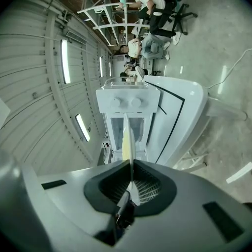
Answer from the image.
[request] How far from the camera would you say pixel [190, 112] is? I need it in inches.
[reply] I'd say 5.1 in.
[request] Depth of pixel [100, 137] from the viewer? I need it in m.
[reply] Looks like 4.454 m.
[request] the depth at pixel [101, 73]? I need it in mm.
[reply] About 3772 mm.
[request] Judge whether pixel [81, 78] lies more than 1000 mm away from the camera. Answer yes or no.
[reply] yes
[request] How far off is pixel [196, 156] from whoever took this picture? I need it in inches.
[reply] 21.9 in.
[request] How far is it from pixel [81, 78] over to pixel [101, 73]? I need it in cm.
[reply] Roughly 177.0 cm.
